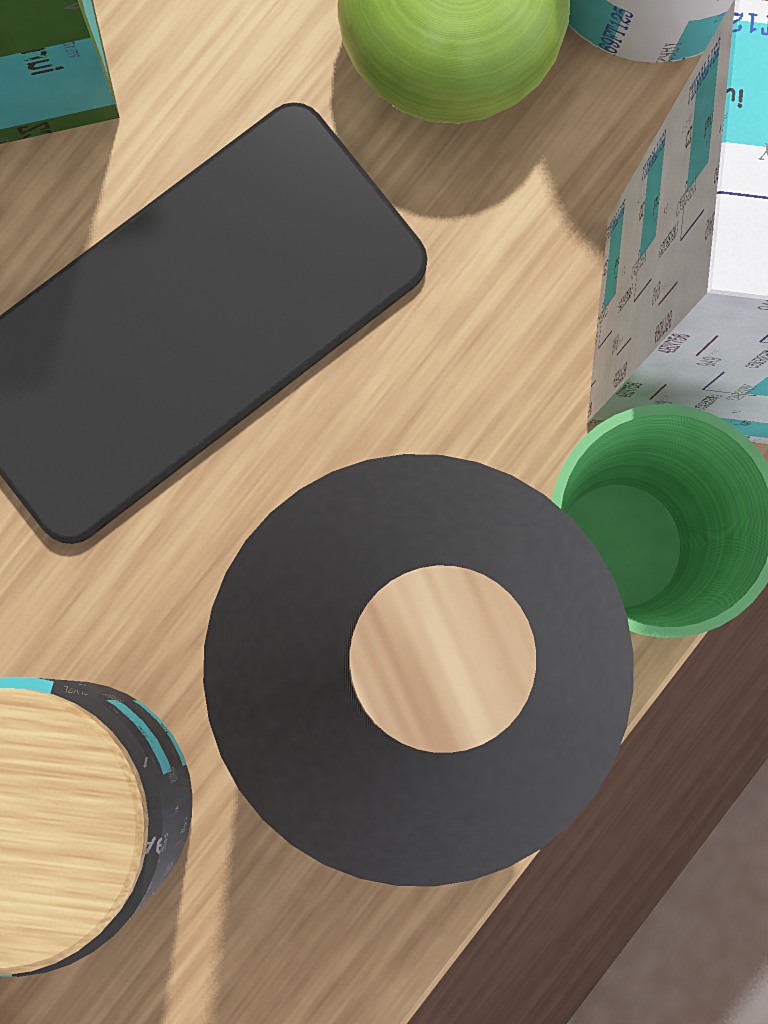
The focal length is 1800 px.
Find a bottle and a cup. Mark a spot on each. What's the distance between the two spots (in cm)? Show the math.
Bottle: pixel (418, 670), depth ≈ 28.9 cm
Cup: pixel (672, 515), depth ≈ 60.2 cm
Difference in the image plane ≈ 9.4 cm
Depth difference = 60.2 − 28.9 = 31.3 cm
Total distance = √(difference in the image plane² + depth difference²) = √(9.4² + 31.3²) = 32.7 cm
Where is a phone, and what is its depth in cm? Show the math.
Pixel: (193, 318)
Opposite edges: (112, 231), (252, 412)
Apparent span = √((252 − 112)² + (412 − 231)²) = 229 px
Real span ≈ 7.7 cm
Distance from the camera = focal length × real span ÷ apparent span = 1800 × 7.7 ÷ 229 = 60.5 cm
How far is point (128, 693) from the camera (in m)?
0.60
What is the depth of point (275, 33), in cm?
62.0
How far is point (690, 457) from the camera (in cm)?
55.2
